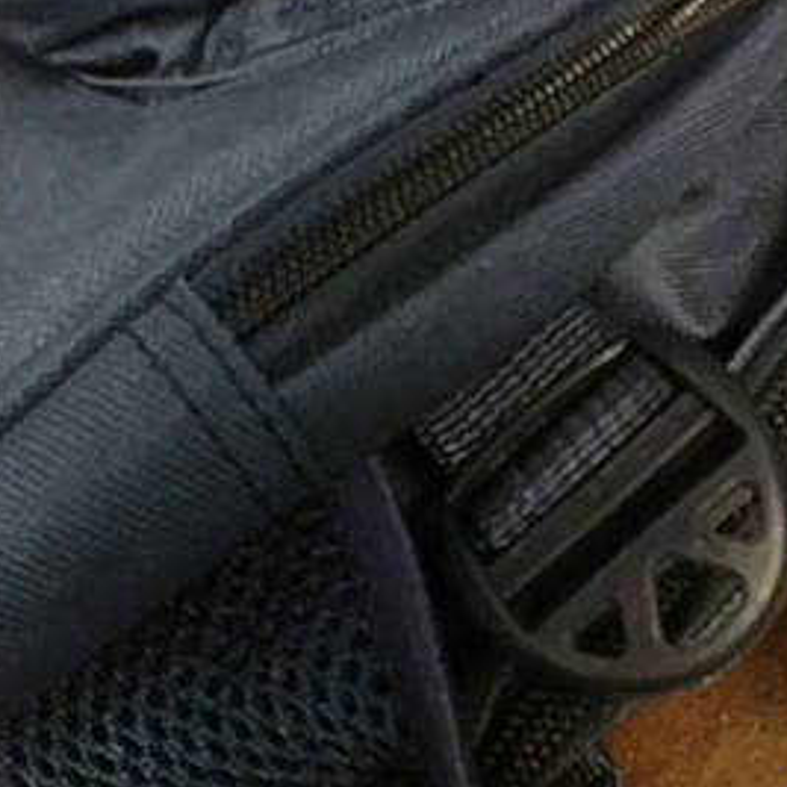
Would pulling the black buckle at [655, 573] to the left bring it closer to the centre of the photo?
yes
Suppose a fan blew on the black buckle from the side that faces the centre of the picture. Which way would it get pushed, left or right?
right
